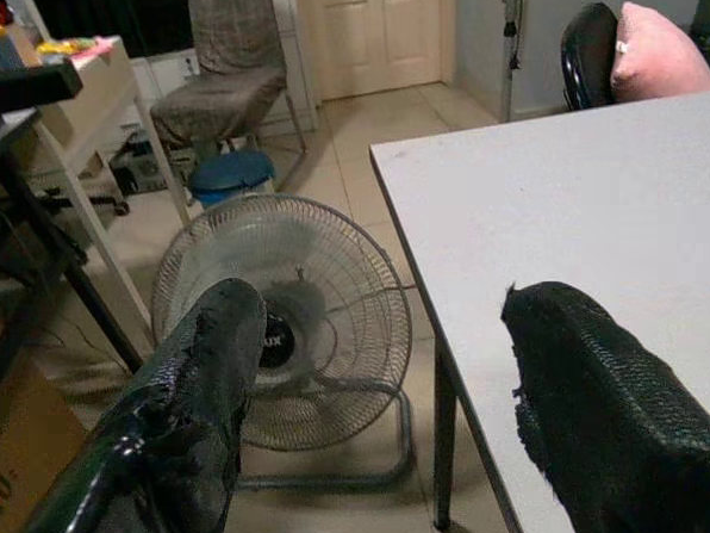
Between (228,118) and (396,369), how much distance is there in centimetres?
103.3

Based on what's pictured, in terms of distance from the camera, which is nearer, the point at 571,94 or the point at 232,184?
the point at 571,94

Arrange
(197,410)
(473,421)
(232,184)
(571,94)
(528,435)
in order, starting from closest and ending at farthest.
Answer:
1. (197,410)
2. (528,435)
3. (473,421)
4. (571,94)
5. (232,184)

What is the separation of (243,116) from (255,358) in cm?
147.4

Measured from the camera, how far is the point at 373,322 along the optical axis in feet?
2.476

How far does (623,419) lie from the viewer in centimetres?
6.3

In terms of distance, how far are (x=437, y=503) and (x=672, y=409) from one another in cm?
76.4

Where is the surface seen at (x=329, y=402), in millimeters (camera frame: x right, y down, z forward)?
(-43, 229, 823)

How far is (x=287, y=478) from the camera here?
2.899 ft

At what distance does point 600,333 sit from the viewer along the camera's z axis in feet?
0.242

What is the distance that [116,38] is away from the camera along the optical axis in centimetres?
112.1

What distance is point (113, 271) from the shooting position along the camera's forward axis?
2.944ft

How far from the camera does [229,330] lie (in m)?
0.081

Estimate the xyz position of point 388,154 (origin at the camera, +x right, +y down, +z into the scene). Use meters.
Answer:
(0.032, -0.103, 0.447)

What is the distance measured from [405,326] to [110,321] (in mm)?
520

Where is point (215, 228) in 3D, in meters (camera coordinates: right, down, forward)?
(-0.216, -0.059, 0.751)

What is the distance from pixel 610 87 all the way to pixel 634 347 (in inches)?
31.21

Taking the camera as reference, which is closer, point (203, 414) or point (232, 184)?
point (203, 414)

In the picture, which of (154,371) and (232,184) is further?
(232,184)

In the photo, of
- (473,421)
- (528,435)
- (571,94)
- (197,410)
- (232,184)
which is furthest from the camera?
(232,184)

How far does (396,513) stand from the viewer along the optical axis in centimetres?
81.8

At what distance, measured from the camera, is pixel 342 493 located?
85.5 centimetres

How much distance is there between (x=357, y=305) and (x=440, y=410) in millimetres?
222
